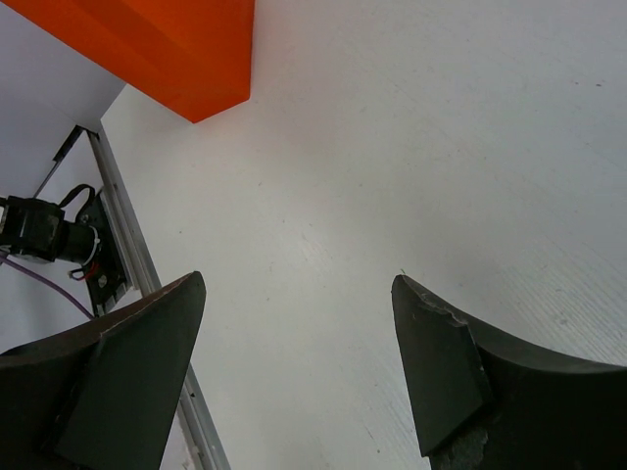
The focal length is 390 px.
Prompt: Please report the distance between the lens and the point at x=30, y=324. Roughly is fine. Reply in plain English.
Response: About 72 centimeters.

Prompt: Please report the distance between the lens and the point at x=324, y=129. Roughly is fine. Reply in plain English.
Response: About 44 centimeters.

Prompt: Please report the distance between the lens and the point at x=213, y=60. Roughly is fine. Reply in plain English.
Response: About 47 centimeters.

